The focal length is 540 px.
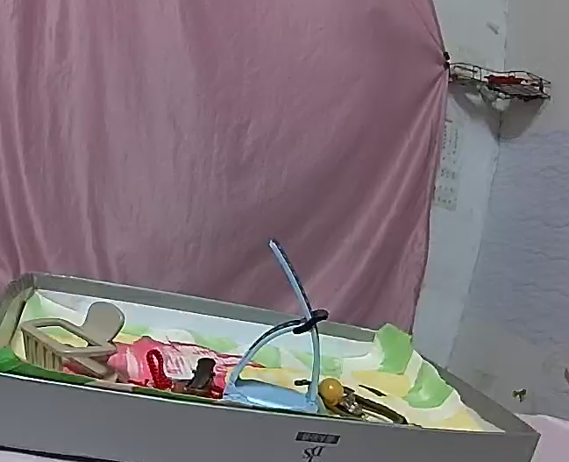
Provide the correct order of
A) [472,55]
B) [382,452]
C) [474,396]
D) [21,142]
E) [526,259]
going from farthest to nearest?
[472,55]
[526,259]
[21,142]
[474,396]
[382,452]

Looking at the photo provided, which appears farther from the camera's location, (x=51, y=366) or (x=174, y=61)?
(x=174, y=61)

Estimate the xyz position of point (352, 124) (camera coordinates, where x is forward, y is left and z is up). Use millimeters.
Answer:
(1483, -198, 297)

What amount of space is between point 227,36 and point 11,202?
718mm

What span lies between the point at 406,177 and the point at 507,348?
1.828ft

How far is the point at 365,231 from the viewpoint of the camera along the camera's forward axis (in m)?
1.530

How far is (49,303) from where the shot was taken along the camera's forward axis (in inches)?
16.39

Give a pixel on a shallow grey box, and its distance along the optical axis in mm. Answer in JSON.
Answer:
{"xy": [243, 435], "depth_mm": 234}

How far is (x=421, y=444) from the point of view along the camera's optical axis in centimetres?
27.1

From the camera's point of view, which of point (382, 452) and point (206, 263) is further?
point (206, 263)

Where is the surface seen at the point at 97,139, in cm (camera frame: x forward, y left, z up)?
(132.2, 46.5, 24.5)

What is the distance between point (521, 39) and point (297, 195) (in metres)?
0.967

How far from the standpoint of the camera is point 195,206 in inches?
54.55

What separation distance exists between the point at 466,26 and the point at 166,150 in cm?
106.6

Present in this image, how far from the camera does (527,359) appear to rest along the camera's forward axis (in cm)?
136.7

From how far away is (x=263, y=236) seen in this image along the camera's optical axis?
1448 millimetres

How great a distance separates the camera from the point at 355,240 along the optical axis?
152.9cm

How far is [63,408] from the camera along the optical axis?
0.204m

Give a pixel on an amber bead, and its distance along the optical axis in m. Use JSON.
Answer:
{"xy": [330, 387], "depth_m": 0.344}

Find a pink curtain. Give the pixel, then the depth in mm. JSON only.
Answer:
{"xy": [67, 23], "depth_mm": 1270}
